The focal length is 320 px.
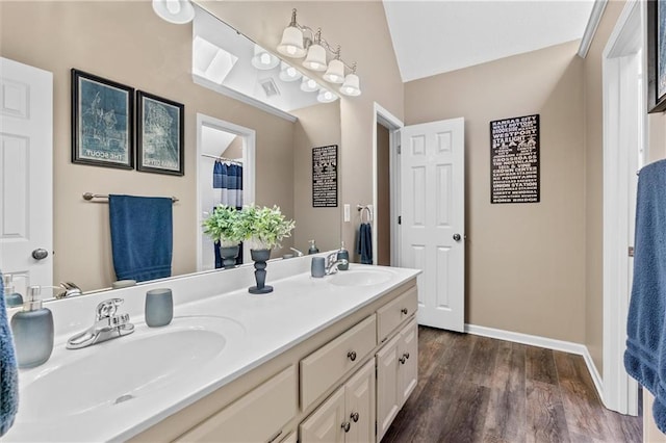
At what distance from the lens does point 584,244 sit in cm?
262

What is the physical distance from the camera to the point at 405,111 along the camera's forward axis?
11.4ft

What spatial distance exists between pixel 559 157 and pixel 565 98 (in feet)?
1.63

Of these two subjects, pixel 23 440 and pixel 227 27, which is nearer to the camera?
pixel 23 440

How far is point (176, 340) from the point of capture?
38.0 inches

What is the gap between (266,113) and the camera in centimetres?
169

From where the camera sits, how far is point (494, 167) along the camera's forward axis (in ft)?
9.72

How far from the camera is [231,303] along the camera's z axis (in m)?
1.27

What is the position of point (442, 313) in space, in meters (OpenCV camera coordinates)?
(1.08, 0.91, 3.15)

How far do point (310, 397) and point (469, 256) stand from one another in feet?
8.44

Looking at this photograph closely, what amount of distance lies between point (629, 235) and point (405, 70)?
2.46 meters

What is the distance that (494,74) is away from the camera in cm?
300

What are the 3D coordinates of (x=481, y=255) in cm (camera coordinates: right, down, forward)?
(143, 33, 307)

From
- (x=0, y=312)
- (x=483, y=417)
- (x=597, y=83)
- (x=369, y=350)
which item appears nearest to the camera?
(x=0, y=312)

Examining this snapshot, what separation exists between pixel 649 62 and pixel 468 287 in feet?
7.81

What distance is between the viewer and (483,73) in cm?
305

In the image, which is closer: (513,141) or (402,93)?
(513,141)

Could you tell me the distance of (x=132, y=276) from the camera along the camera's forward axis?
3.69ft

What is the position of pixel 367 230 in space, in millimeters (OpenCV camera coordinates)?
(283, 72, 2592)

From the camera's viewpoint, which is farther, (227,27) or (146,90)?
(227,27)

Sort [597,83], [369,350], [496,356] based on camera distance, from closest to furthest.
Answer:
[369,350] < [597,83] < [496,356]

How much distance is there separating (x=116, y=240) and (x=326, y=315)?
0.76 meters

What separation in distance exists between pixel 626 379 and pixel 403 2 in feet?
10.6
